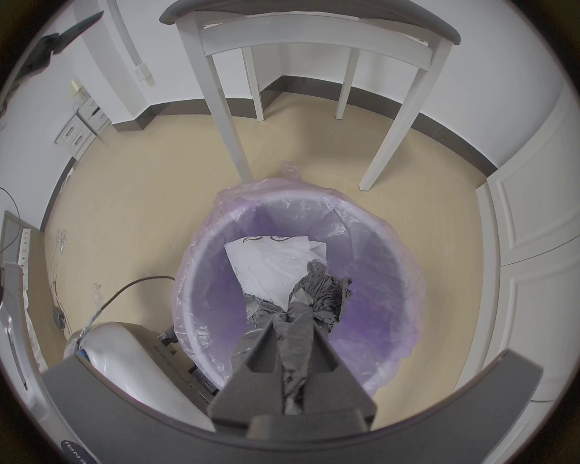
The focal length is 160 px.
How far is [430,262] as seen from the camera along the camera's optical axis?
36.1cm

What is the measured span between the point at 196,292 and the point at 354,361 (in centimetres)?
17.5

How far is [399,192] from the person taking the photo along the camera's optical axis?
435 mm

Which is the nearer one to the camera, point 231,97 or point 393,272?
point 393,272

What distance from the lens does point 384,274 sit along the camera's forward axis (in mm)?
150

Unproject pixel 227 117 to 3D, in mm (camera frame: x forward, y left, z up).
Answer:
(215, 104, 193)

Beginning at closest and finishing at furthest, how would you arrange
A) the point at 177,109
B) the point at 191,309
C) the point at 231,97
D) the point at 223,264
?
the point at 191,309, the point at 223,264, the point at 231,97, the point at 177,109

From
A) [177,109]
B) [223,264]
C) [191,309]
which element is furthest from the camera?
[177,109]

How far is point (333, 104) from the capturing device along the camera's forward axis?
593 millimetres

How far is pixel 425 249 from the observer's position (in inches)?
14.73

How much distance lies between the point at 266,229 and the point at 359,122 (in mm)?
680

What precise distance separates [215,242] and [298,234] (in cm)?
9.0

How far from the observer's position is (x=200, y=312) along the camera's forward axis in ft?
0.428

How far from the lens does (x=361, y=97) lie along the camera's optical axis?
21.12 inches

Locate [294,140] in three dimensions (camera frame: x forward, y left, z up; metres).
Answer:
(0.511, -0.017, 0.327)

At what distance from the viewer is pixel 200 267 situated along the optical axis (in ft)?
0.463

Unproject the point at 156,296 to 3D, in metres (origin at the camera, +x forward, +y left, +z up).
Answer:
(0.354, 0.394, -0.188)

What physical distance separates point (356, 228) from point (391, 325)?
0.351 feet

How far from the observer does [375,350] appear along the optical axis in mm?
121

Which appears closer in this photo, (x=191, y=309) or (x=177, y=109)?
(x=191, y=309)

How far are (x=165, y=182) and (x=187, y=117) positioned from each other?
0.449 m

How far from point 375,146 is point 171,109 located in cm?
107.8

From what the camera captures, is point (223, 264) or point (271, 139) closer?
point (223, 264)
